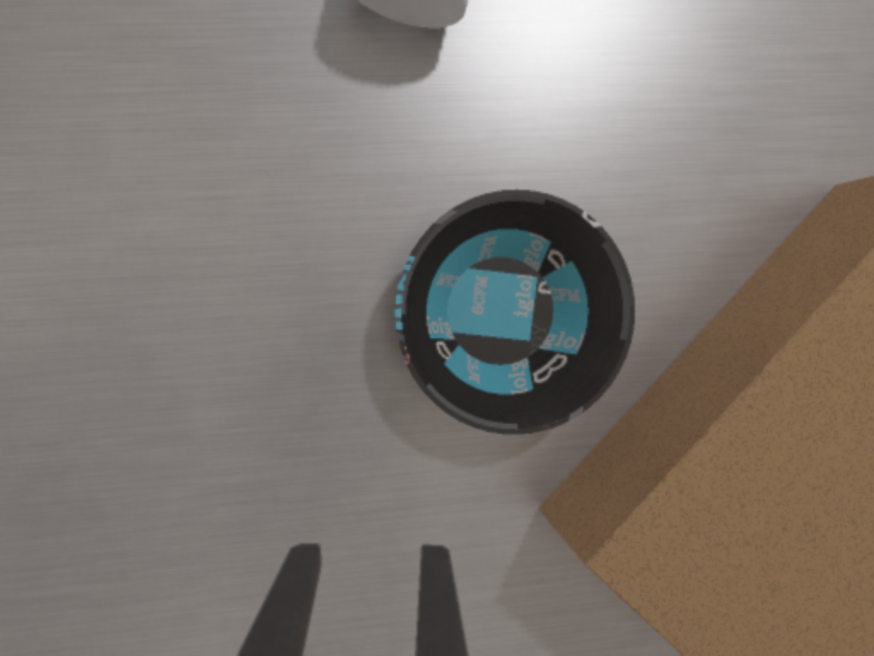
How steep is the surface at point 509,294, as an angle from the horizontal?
Approx. 0°

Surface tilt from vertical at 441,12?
Approx. 0°

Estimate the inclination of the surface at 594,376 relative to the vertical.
Approx. 36°

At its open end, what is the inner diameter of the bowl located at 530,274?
Approx. 11.1 centimetres

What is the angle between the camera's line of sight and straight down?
Approx. 7°

